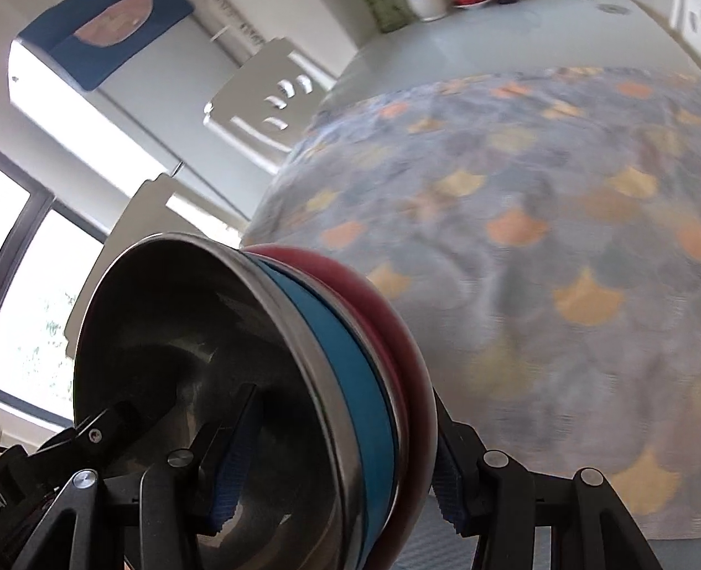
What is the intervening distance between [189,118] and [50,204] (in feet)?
2.94

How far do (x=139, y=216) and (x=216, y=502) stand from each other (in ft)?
1.89

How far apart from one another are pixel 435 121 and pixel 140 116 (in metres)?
0.94

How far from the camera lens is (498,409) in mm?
222

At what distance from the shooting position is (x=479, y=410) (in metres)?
0.23

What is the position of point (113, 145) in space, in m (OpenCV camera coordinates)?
(-0.810, -0.500, 0.900)

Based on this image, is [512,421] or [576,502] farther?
[512,421]

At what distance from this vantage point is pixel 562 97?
0.34m

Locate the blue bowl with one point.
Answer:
(357, 388)

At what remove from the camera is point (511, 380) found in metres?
0.23

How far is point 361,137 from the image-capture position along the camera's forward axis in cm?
50.6

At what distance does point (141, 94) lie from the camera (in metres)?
0.83

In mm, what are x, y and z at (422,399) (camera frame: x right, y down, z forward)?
(20, 31, 89)

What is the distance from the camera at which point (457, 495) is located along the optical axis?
67 mm

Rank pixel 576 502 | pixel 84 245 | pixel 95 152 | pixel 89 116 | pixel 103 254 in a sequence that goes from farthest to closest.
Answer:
pixel 84 245
pixel 95 152
pixel 89 116
pixel 103 254
pixel 576 502

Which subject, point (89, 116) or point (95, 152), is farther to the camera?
point (95, 152)

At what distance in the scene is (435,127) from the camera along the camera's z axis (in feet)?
1.40

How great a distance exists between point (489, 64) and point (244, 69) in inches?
20.37

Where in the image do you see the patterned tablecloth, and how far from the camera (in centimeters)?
(550, 256), 25.8 centimeters
